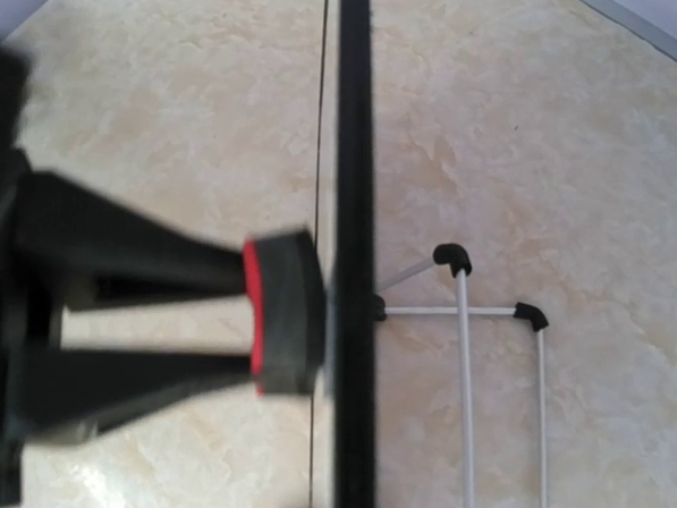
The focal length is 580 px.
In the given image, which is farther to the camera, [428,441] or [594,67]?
[594,67]

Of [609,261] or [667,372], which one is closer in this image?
[667,372]

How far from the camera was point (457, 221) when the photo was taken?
1.346 ft

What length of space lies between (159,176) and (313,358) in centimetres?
35.7

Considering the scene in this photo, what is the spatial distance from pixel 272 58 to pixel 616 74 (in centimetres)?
28.9

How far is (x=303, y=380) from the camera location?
168 millimetres

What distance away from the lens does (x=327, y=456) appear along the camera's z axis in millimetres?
368

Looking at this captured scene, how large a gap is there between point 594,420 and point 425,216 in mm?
182

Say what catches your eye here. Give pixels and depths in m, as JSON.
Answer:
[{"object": "eraser", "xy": [284, 313], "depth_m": 0.141}]

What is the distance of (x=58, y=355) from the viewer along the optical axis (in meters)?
0.13

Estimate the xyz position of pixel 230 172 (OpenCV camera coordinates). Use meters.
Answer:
(-0.085, -0.064, 0.449)

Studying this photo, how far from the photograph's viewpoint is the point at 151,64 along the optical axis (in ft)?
1.64

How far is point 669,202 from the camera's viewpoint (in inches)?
15.47

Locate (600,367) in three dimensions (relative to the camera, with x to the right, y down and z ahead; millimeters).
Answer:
(175, 76, 363)

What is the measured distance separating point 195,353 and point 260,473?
25.5cm

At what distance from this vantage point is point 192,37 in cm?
50.4

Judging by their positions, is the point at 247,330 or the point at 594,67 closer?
the point at 247,330

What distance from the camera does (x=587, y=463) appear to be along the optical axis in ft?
1.13
